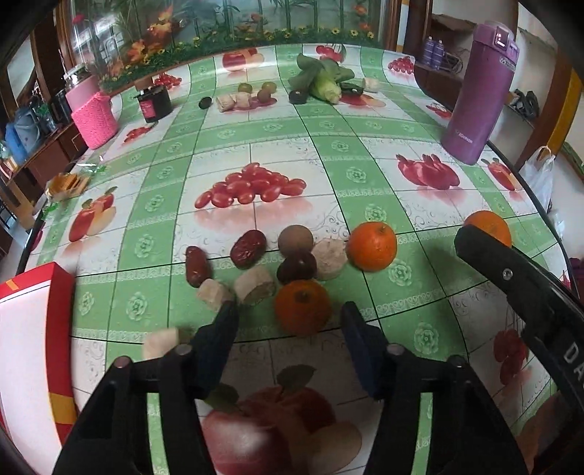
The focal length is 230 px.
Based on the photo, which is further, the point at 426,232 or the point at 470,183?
the point at 470,183

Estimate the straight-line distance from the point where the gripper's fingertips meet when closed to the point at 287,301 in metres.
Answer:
0.019

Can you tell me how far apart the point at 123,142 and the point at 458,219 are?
47.7 centimetres

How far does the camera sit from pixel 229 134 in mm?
243

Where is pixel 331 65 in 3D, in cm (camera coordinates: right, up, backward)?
(6.9, 30.1, -28.0)

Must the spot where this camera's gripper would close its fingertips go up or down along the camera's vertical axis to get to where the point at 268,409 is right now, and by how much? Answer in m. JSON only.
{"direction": "down", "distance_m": 0.054}

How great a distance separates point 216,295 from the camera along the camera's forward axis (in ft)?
0.388

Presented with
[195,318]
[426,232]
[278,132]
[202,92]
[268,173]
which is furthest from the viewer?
[202,92]

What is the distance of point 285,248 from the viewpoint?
14.1cm

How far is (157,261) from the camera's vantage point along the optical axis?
0.152 m

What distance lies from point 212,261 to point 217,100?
0.265 m

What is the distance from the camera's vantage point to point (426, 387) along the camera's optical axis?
0.195 feet

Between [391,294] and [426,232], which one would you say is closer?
[391,294]

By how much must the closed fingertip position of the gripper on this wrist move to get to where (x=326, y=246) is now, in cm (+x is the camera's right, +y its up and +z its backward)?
(2.3, 3.5, -0.8)

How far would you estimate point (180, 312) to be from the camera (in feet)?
0.431

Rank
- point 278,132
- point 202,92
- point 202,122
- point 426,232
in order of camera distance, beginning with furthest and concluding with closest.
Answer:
point 202,92 → point 202,122 → point 278,132 → point 426,232

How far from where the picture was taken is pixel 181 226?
0.552 ft

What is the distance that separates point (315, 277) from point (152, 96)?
0.385m

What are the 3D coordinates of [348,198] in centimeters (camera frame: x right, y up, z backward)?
(4.8, 4.0, -18.0)

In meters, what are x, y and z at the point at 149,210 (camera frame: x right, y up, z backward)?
(-0.131, 0.034, -0.180)

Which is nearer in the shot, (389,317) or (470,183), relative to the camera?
(389,317)

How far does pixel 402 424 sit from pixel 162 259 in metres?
0.174

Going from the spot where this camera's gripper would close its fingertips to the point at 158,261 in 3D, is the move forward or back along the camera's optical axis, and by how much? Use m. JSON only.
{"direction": "forward", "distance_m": 0.021}

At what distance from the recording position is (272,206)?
17.6 cm

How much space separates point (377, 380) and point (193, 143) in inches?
11.30

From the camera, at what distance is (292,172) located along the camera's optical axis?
0.198 m

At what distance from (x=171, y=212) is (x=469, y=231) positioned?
21.4cm
